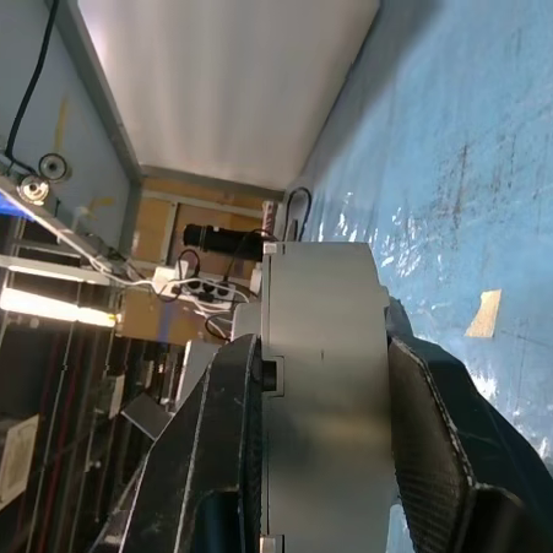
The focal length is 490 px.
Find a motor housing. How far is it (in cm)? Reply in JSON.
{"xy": [323, 406], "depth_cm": 9.0}
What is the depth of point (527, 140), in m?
0.228
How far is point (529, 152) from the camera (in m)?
0.225
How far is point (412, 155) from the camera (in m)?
0.386
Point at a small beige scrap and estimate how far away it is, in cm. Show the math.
Location: (483, 314)
Edge pixels: (478, 337), (494, 290)
Apparent size = √((494 − 478)² + (337 − 290)²) = 50 px
True size ≈ 2.5 cm
Distance from the camera = focal length × true size / apparent size = 490 × 2.5 / 50 = 24.5 cm
